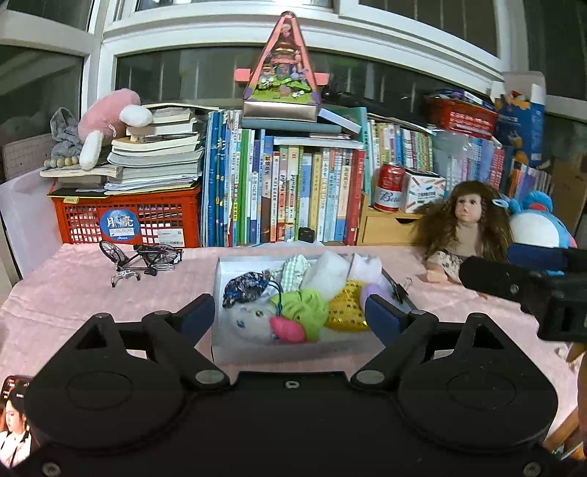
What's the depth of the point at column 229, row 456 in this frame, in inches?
1.4 inches

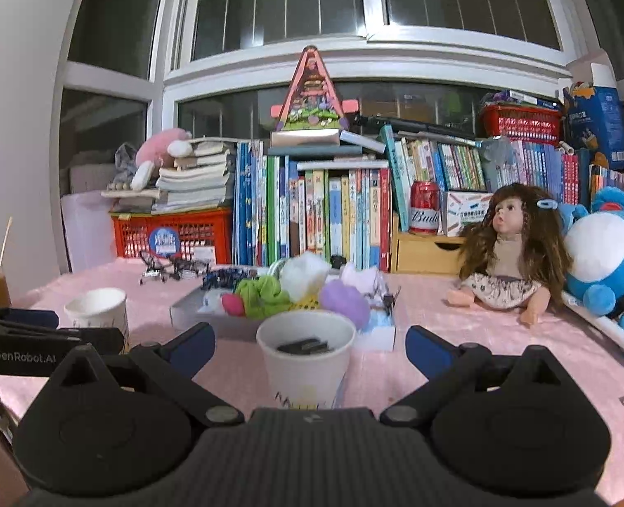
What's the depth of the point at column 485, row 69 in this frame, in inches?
25.8 inches

